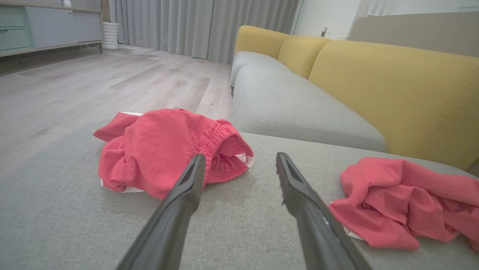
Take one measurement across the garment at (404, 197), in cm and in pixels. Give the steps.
Physical span: about 10.8 cm
Opposite edges: (402, 249), (407, 160)
Apparent span = sqrt((407 - 402)^2 + (249 - 160)^2) = 89 px
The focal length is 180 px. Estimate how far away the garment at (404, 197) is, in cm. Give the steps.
Depth = focal length * physical span / apparent span = 180 * 10.8 / 89 = 21.8 cm
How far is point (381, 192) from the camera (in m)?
0.22
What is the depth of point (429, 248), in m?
0.22
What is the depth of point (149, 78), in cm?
182.4
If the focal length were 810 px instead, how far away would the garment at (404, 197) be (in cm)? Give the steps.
Depth = focal length * physical span / apparent span = 810 * 10.8 / 89 = 98.3 cm
